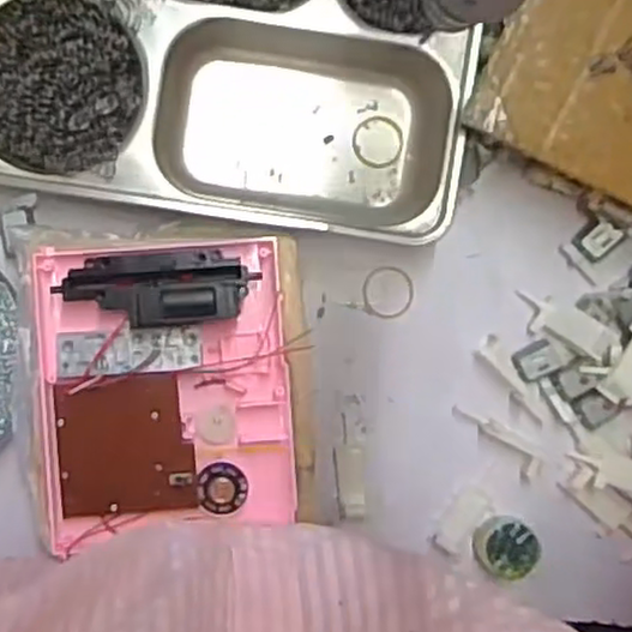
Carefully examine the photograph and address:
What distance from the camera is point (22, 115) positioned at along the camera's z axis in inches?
17.22

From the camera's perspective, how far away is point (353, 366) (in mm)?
498

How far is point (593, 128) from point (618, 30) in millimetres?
51

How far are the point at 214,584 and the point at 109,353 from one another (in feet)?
0.53

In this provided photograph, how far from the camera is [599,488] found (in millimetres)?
506

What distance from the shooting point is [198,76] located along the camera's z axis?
47.0cm

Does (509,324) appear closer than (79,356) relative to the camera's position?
No

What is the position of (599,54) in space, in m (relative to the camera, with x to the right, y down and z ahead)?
(0.143, -0.134, 0.448)

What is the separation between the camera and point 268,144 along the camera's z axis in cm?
48.6

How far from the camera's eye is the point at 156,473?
447 mm

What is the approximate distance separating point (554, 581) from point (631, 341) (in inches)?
5.83

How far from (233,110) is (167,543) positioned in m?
0.26

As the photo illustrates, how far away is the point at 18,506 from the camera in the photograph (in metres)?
0.48

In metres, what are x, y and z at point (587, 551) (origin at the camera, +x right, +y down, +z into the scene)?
(0.158, 0.139, 0.519)

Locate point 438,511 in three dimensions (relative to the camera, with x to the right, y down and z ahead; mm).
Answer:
(70, 114, 502)

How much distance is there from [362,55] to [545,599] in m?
0.33

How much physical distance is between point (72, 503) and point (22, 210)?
16.5cm

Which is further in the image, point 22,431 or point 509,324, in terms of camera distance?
point 509,324

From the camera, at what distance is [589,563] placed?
518 mm

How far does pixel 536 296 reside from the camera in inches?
20.01

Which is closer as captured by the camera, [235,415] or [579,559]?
[235,415]

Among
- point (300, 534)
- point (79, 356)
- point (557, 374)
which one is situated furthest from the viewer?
point (557, 374)

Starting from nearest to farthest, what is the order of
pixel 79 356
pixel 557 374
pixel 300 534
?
pixel 300 534
pixel 79 356
pixel 557 374
